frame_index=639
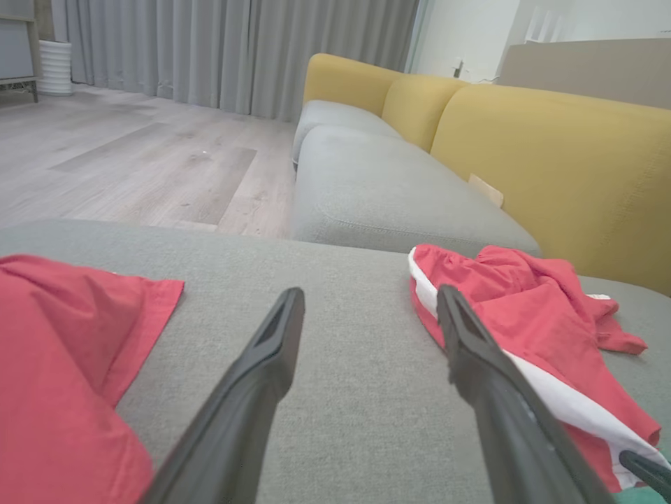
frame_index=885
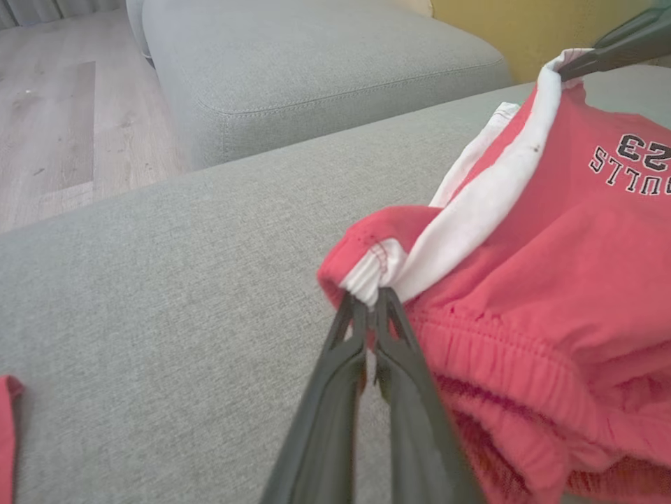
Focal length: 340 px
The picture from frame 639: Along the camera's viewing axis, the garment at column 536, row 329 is thirty centimetres out.
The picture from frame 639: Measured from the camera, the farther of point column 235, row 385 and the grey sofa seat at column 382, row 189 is the grey sofa seat at column 382, row 189.
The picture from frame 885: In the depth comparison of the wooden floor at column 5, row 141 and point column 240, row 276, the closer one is point column 240, row 276.
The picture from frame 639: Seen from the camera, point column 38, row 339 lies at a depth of seventeen centimetres.
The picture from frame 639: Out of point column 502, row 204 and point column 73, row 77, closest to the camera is point column 502, row 204.
